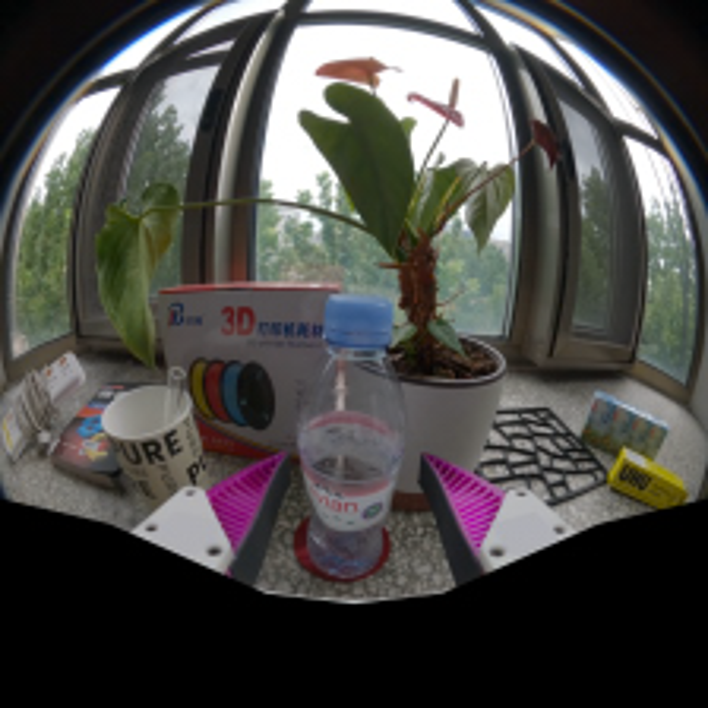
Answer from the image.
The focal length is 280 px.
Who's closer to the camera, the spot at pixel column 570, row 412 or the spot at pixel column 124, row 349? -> Looks like the spot at pixel column 570, row 412.
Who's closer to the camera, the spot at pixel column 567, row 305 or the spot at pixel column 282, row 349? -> Looks like the spot at pixel column 282, row 349.
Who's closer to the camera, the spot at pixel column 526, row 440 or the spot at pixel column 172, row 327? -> Looks like the spot at pixel column 172, row 327.
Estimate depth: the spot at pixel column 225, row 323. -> Approximately 0.256m.
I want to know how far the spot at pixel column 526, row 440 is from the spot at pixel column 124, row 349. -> Estimated: 0.870m.
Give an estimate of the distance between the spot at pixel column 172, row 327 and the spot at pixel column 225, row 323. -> 0.072m
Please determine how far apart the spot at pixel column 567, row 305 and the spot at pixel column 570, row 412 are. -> That's roughly 0.253m.
